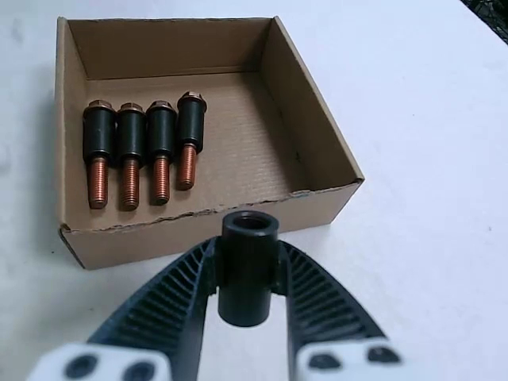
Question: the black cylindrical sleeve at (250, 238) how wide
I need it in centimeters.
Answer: It measures about 2 centimeters.

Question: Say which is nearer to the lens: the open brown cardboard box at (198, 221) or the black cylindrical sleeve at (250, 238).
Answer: Closer: the black cylindrical sleeve

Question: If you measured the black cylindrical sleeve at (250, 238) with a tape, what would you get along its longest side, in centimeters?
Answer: Maybe 4 centimeters.

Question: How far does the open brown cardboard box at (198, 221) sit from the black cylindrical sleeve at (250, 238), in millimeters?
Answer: That's roughly 62 millimeters.

